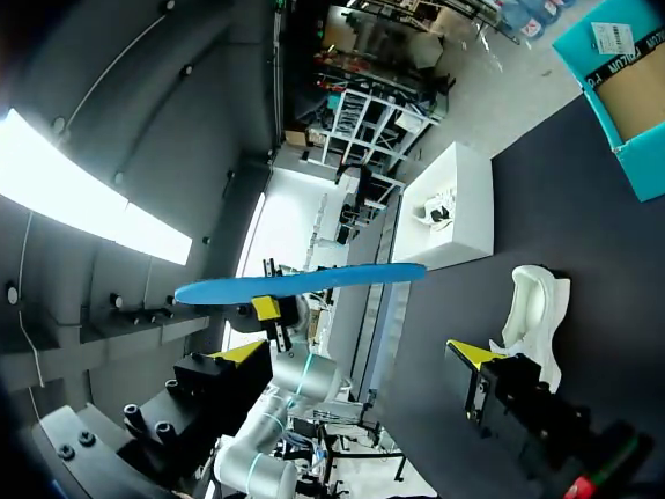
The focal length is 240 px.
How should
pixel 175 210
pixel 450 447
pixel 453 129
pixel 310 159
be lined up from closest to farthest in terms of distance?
1. pixel 450 447
2. pixel 453 129
3. pixel 175 210
4. pixel 310 159

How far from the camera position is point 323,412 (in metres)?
1.85

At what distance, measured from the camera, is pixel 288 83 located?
3.51 meters

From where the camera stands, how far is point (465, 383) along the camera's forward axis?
77 millimetres

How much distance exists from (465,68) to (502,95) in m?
1.28

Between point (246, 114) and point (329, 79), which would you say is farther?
point (246, 114)

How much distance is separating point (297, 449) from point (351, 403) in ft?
9.35

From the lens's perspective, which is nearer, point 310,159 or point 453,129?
point 453,129

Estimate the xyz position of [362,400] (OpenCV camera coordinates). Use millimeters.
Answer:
(152, 860, 1193)

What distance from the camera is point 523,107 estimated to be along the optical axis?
120.9 cm

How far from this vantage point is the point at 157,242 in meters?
1.66

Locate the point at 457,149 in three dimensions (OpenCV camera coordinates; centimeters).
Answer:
(33.4, -27.7, 56.1)

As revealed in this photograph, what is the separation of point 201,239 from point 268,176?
193.5cm

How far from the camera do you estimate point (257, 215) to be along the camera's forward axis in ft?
15.97

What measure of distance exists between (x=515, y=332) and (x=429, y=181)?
1.952ft

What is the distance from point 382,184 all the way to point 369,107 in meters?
1.40

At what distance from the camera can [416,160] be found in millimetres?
3465

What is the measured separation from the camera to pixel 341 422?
1847 millimetres

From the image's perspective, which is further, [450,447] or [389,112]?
[389,112]

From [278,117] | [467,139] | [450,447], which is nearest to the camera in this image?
[450,447]

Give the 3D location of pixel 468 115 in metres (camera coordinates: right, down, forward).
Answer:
(1.458, -1.511, 2.075)

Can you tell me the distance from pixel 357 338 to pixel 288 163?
447.8cm

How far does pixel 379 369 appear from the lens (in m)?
1.04
